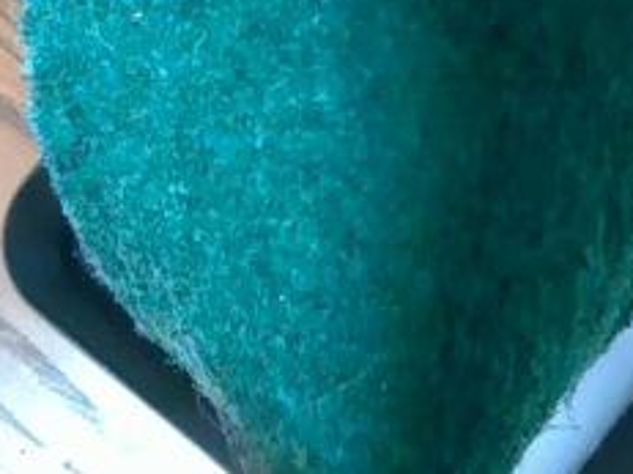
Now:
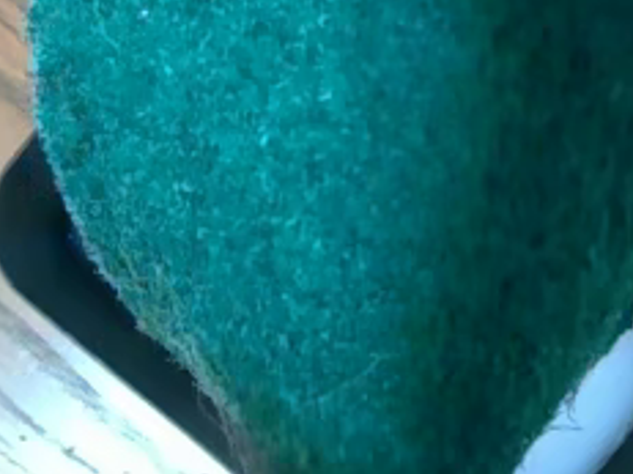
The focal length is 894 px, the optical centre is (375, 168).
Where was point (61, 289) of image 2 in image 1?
[64, 297]
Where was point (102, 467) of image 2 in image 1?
out of view
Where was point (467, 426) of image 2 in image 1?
on the gripper
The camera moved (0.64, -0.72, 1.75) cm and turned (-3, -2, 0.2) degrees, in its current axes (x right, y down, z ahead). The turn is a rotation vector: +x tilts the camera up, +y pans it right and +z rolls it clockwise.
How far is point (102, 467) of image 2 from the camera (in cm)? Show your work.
In image 1: out of view, so can't triangulate
Estimated depth: about 26.8 cm
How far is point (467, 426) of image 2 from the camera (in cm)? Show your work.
In image 1: it moves with the camera, so can't triangulate
Estimated depth: about 6.0 cm
